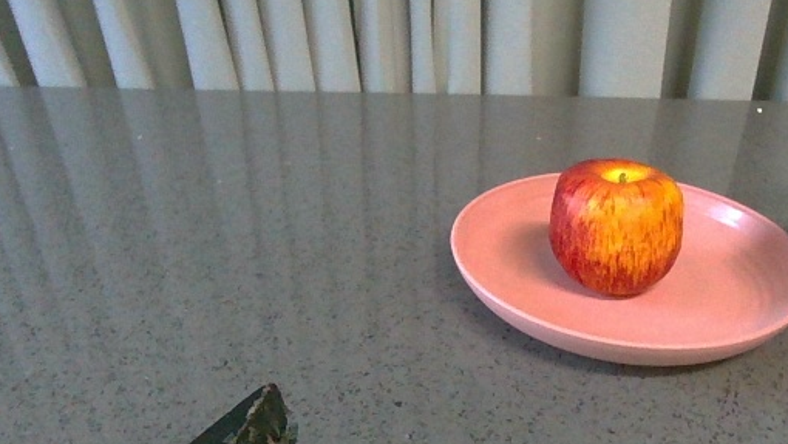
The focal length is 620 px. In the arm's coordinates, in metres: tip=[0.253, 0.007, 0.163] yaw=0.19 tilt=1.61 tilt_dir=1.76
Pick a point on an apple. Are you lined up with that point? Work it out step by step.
Apple: at (617, 226)
Going straight down, the gripper lands: below the image
Offset right in the image ≈ 0.061 m
Offset up in the image ≈ 0.192 m
Image right, in the arm's axes = (cos(yaw), sin(yaw)) = (cos(0.19), sin(0.19)) = (0.982, 0.189)
Image up, in the arm's axes = (-sin(yaw), cos(yaw)) = (-0.189, 0.982)
Move = offset right × image right + offset up × image up = 0.061 × (0.982, 0.189) + 0.192 × (-0.189, 0.982) = (0.024, 0.200) m
Target = tip + move = (0.253, 0.007) + (0.024, 0.200) = (0.277, 0.207) m
Length of the move = √(0.024² + 0.200²) = 0.201 m
Lined up (within 0.02 m)? 0.201 ≥ 0.02, so no
